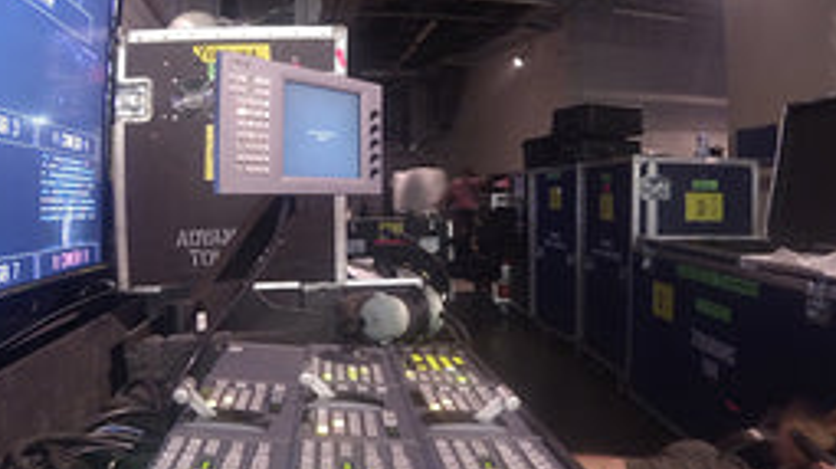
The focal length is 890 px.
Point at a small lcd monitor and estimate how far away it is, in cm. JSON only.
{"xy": [296, 129], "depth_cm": 122.3}
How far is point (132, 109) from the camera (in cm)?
143.4
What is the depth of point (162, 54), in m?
1.441
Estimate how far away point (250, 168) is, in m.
1.159
